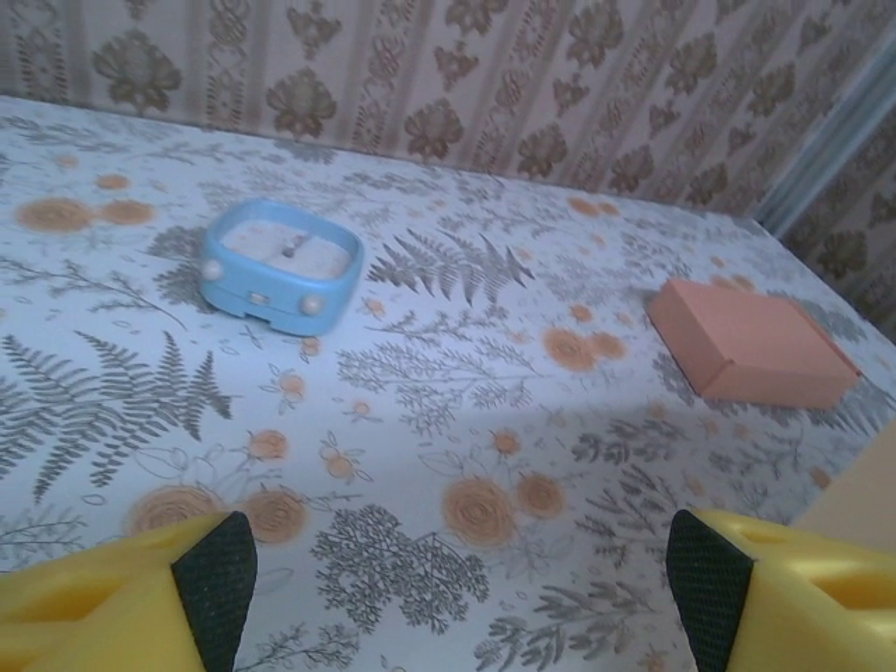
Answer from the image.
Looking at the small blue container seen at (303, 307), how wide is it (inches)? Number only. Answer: 3.4
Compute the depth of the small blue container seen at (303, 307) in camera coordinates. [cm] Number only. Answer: 31.1
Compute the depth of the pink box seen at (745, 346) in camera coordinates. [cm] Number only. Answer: 43.4
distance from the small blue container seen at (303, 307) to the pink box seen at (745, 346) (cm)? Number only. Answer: 34.4
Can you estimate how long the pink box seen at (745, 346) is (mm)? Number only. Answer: 169
